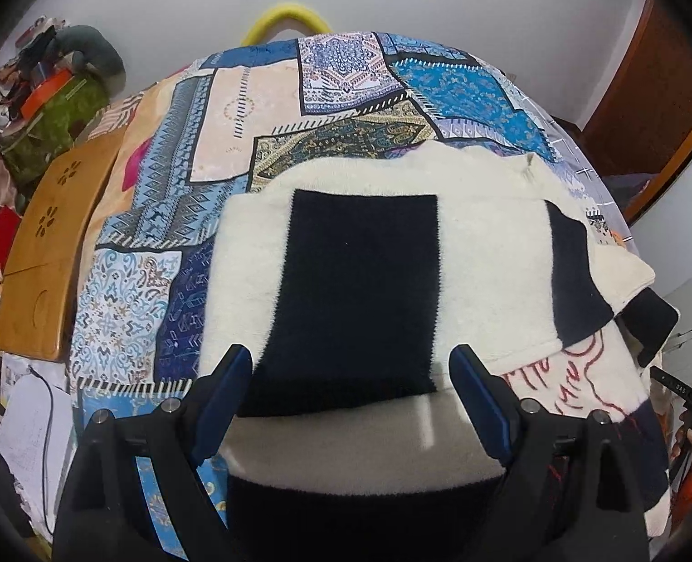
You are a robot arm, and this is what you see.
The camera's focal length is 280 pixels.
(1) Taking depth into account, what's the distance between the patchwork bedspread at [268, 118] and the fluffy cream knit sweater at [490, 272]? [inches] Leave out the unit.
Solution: 15.4
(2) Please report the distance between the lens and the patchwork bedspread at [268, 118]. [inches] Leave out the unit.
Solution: 14.6
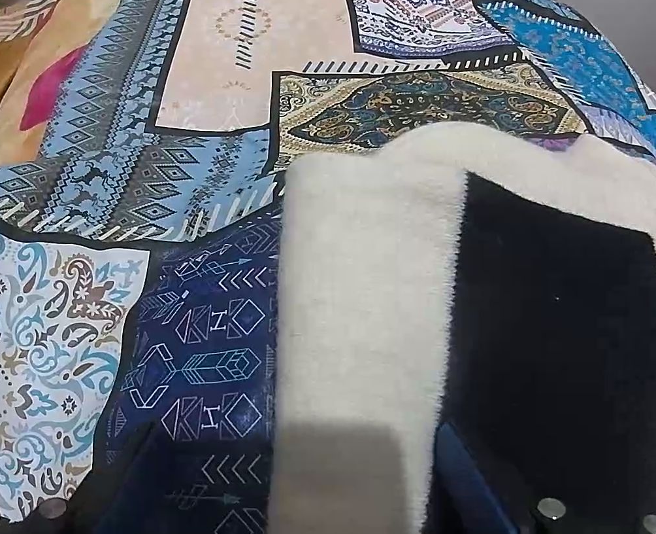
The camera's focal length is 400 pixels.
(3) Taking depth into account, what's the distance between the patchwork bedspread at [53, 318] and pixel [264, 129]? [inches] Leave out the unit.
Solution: 7.8
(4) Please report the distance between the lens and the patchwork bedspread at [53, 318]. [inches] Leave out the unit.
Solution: 6.0
